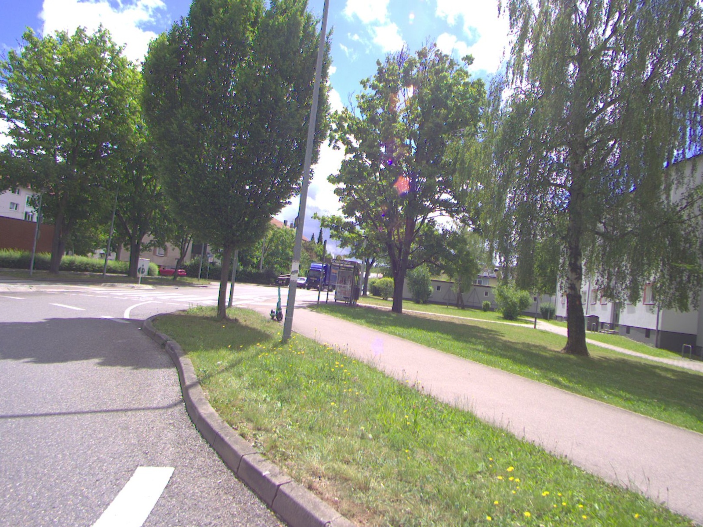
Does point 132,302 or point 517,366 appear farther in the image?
point 132,302

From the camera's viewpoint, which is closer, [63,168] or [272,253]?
[63,168]

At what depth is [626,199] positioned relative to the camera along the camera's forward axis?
12534 mm

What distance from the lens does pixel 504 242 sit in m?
16.6

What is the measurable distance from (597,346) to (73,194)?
31262 mm

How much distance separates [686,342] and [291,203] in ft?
78.1

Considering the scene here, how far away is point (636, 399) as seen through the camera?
7.18 m

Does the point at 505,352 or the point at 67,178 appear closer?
the point at 505,352

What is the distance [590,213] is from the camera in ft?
43.0

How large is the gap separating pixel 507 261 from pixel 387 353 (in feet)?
29.6

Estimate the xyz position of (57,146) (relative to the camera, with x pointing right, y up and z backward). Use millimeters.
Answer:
(-17188, 6608, -26530)

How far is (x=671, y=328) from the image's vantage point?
2356 cm

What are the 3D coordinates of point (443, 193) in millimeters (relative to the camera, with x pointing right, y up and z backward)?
(5294, 3868, -24563)

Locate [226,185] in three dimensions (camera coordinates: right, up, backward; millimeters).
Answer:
(-3037, 1832, -10786)

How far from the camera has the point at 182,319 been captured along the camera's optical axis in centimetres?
1130

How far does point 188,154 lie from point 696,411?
11202 millimetres

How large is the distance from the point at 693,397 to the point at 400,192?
62.1ft

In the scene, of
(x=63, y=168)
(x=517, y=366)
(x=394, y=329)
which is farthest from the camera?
(x=63, y=168)

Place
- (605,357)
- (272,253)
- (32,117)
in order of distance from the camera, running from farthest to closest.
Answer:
(272,253)
(32,117)
(605,357)

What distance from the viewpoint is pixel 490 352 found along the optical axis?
11.6 m

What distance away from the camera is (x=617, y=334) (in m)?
28.7

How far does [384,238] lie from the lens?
25.1 meters

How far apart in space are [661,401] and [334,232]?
2311 centimetres
